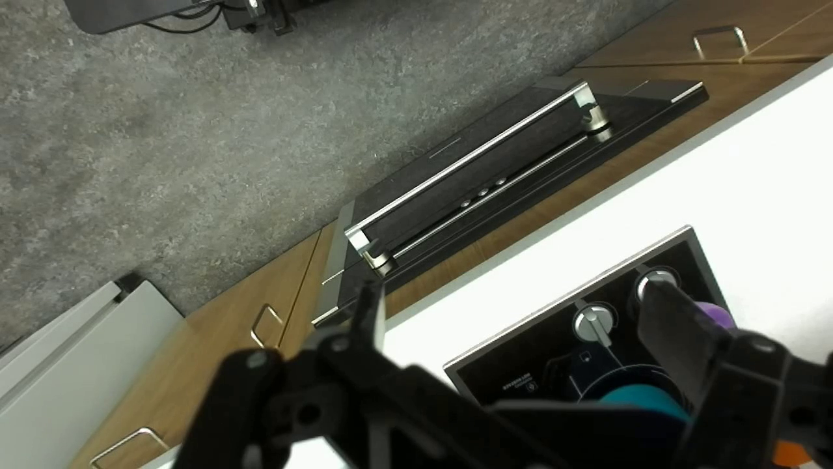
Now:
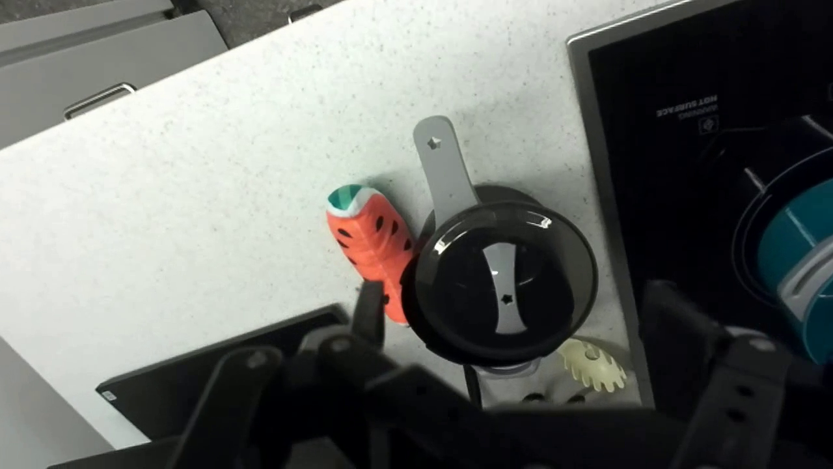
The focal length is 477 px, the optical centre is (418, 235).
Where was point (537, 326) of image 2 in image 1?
out of view
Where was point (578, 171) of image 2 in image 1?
hidden
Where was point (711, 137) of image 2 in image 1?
[536, 390]
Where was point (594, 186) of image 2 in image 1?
hidden
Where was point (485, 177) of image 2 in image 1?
hidden
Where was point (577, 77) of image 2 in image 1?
[455, 383]
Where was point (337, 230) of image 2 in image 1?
out of view
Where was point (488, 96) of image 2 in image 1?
hidden
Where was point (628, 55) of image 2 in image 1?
[477, 368]
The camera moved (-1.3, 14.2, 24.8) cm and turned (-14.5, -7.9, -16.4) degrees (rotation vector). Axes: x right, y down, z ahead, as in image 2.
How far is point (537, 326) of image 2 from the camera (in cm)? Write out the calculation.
In image 1: out of view, so can't triangulate
Depth by eye ≈ 29.6 cm
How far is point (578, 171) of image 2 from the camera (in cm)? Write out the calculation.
In image 1: hidden, so can't triangulate
Depth by eye ≈ 33.4 cm
